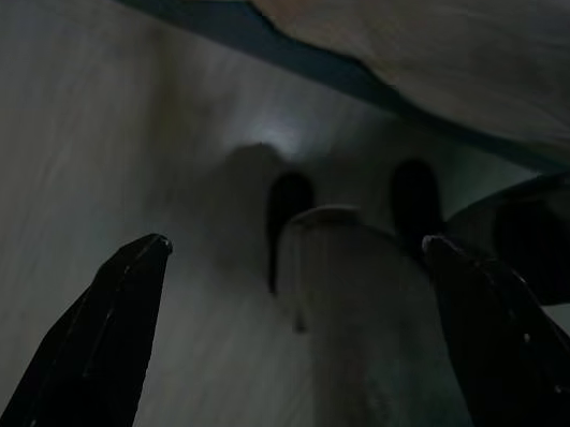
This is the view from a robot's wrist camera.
In terms of distance from the camera, does the spot at (30,28) exceed the spot at (250,395)?
No.
Can you measure the spot at (83,224) to the spot at (43,53)? (Unit: centimeters) Just the number.
24.5
Distance between the spot at (534,73) and the spot at (190,281) please
(Unit: centimeters) Just the number.
50.6
How far away does the spot at (43,53) sit from the point where this was shot? (Unit: centimeters) Just the number.
58.2
From the camera's point of view, is the spot at (534,73) more than 50 cm away?
No.
What's the distance to the spot at (118,53) from the camera position? (Unit: centimeters) Just the number.
58.7
Camera distance of the spot at (83,224)? (Unit: centimeters) Just the number.
61.8
Give me the range from the camera to the spot at (190,281). (Unit: centimeters) Just the number.
63.9
